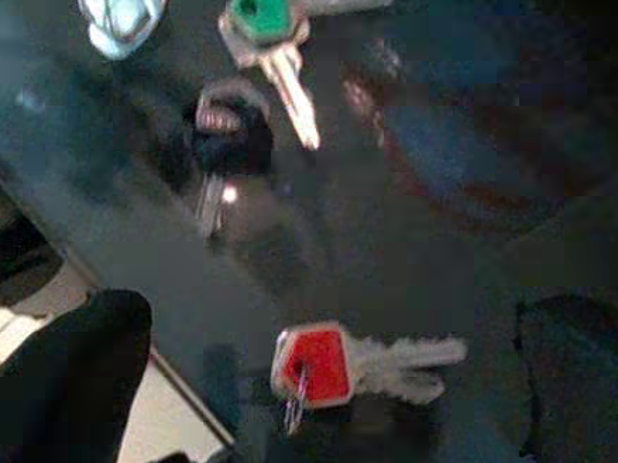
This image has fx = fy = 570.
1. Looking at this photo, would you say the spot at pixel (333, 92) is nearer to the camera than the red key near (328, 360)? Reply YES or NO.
NO
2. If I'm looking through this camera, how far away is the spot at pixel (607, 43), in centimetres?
Roughly 17.9 cm from the viewpoint.
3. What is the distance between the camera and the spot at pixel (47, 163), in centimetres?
Its depth is about 17.9 cm.
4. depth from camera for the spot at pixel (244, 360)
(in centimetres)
It's roughly 16.3 cm from the lens.
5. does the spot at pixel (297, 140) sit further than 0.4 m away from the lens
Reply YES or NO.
NO
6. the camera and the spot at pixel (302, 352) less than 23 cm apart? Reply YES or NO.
YES
